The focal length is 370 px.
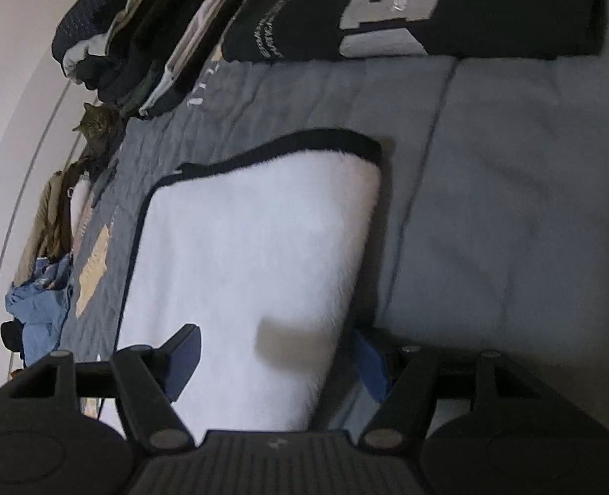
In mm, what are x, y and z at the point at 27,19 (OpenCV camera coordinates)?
(-1238, -1048, 1070)

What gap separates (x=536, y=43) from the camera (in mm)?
108

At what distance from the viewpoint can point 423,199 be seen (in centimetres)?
14.0

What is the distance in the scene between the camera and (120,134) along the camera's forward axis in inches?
38.26

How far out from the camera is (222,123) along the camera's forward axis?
0.34 metres

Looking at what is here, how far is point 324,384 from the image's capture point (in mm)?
146

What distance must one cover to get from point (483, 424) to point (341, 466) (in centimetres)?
2.8

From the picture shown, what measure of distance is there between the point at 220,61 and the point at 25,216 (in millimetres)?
1379

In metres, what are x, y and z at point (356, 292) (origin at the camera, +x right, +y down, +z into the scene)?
(0.022, 0.018, 0.151)

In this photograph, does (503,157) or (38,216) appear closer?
(503,157)

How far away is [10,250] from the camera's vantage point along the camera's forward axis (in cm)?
124.3

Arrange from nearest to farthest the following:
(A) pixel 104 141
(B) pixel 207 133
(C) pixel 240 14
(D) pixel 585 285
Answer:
(D) pixel 585 285 → (C) pixel 240 14 → (B) pixel 207 133 → (A) pixel 104 141

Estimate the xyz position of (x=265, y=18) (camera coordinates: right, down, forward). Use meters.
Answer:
(-0.030, -0.190, 0.263)

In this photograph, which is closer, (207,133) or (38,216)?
(207,133)

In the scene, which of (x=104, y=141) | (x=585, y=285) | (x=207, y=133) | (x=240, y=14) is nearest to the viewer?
(x=585, y=285)

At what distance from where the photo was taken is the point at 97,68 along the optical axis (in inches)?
21.71

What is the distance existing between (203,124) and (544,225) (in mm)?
360

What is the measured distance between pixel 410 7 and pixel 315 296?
0.16 meters

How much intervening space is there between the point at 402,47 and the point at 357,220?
0.328 feet

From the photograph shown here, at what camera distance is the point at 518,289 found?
101mm

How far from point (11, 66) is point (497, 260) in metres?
1.86

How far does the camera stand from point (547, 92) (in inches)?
4.24

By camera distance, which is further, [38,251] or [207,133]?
[38,251]
